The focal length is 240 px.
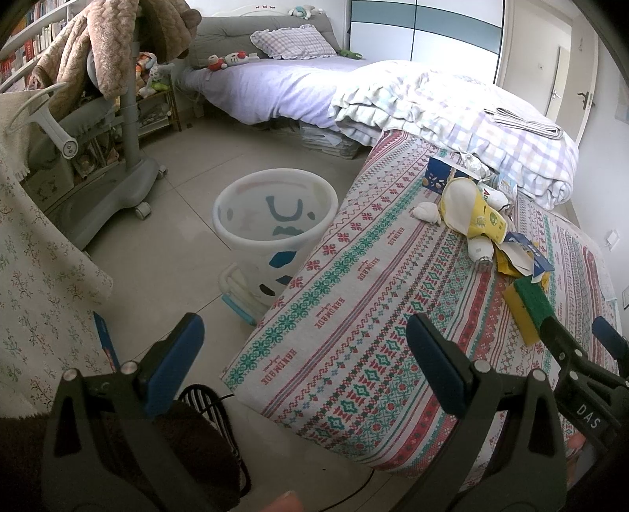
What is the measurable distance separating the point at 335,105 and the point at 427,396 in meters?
0.69

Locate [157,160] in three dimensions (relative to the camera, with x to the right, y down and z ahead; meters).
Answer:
(-0.841, -0.510, 1.034)

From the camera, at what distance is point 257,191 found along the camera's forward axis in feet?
1.35

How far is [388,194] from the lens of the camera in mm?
357

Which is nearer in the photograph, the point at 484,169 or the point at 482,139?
the point at 484,169

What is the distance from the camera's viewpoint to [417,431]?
153 mm

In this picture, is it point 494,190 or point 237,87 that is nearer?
point 494,190

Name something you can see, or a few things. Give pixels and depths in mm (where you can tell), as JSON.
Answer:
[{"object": "floral cloth", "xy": [38, 256]}, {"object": "white bin", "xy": [271, 212], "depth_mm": 456}, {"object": "grey wheeled stand", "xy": [129, 129], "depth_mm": 661}]

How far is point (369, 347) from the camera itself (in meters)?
0.21

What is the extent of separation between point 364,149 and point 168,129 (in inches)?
52.75

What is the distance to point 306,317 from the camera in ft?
0.73

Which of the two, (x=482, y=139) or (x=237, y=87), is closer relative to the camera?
(x=482, y=139)

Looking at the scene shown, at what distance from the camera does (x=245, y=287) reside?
1.479 feet

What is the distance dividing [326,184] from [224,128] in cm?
127.0

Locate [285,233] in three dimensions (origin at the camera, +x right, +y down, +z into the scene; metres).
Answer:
(-0.059, -0.046, 0.494)

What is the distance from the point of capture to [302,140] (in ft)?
3.49

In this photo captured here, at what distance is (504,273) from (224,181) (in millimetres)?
949

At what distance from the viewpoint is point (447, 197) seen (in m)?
0.30
